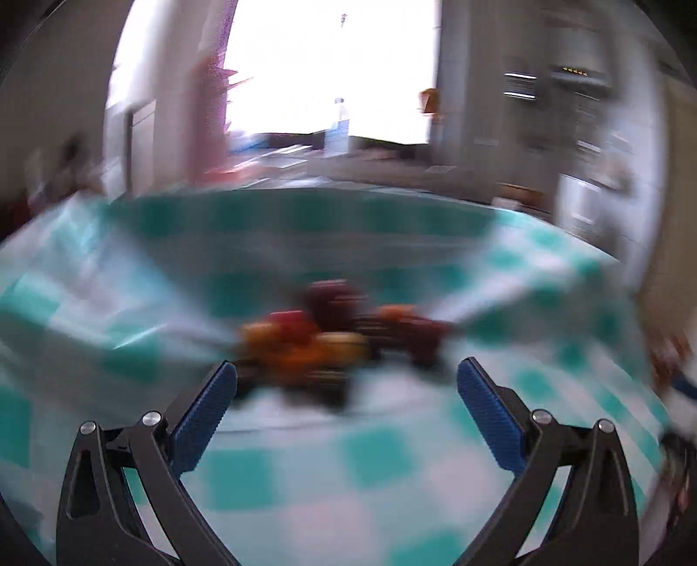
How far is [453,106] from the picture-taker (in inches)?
38.60

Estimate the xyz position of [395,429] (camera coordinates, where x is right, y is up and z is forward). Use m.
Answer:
(0.042, -0.125, 0.209)

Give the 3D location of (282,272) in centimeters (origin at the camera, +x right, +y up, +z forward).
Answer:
(-8.0, 1.7, 32.1)

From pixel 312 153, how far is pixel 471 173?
70.2cm

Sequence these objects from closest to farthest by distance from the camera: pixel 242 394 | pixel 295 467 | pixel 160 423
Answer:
pixel 160 423
pixel 295 467
pixel 242 394

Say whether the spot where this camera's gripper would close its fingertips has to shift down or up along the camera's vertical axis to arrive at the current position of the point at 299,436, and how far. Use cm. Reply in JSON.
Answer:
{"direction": "down", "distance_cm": 8.9}

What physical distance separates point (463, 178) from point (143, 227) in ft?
3.83

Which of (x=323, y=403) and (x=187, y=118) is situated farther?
(x=187, y=118)

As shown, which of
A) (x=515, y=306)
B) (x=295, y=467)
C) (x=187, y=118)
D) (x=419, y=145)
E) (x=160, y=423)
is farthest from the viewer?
(x=419, y=145)

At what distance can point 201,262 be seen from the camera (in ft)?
0.95

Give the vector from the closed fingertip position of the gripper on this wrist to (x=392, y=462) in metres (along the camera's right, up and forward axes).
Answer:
(0.036, -0.105, 0.048)

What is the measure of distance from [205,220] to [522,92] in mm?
1446

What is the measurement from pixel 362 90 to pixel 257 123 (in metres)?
0.46

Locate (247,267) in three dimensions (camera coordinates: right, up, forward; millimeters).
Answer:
(-120, 22, 308)

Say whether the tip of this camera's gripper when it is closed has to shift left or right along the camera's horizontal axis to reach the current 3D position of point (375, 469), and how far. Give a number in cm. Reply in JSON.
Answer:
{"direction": "right", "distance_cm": 2.1}

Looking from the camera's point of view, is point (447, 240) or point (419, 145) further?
point (419, 145)

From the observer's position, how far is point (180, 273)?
278mm

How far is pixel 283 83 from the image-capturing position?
83.2cm

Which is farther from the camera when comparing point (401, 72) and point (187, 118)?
point (401, 72)

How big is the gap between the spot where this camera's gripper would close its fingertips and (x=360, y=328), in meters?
0.16

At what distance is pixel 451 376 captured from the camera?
0.895 feet

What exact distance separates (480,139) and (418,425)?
1.28m

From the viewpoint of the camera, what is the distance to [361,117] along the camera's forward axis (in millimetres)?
894

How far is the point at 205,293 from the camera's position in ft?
0.93

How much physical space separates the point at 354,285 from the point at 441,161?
106.6cm

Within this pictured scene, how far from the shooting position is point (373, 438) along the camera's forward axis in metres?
0.20

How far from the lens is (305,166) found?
34.58 inches
